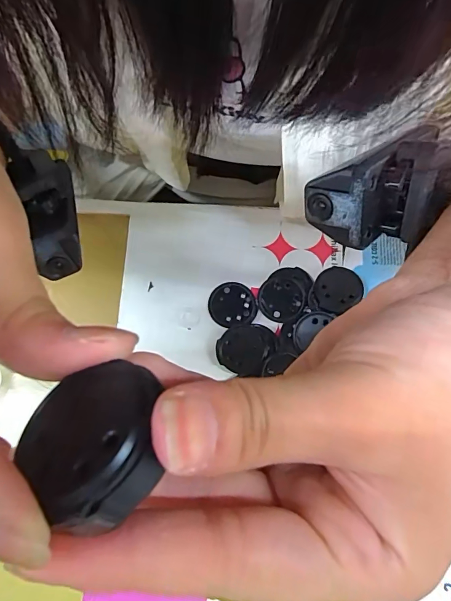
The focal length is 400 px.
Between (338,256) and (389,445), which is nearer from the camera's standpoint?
(389,445)

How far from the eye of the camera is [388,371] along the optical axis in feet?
0.259

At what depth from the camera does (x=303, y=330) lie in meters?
0.244

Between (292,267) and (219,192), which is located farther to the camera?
(219,192)

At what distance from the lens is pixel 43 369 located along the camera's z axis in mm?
80

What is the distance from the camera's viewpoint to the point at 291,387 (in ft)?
0.266

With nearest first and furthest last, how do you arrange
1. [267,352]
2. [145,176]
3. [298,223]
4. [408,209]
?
[408,209] → [267,352] → [298,223] → [145,176]

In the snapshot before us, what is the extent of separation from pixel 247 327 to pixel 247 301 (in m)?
0.017

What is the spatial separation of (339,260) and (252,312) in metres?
0.067

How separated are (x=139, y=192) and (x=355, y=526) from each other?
0.283 meters

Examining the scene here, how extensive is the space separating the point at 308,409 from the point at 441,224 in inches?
4.22

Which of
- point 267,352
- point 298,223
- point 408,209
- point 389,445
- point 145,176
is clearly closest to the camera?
point 389,445

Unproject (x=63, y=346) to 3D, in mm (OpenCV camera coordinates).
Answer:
(-32, 9, 79)

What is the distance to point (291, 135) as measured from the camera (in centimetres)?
18.6

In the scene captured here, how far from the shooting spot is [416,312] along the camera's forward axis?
0.088 m

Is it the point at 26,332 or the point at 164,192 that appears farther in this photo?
the point at 164,192

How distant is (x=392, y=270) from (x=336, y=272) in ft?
0.127

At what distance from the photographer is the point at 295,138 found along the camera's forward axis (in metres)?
0.188

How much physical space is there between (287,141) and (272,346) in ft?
0.384

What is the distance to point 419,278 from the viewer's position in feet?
0.369

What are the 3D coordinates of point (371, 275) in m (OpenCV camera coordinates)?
(0.096, -0.016, 0.259)

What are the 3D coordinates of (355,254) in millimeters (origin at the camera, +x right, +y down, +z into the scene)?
(85, -30, 259)

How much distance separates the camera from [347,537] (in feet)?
0.262
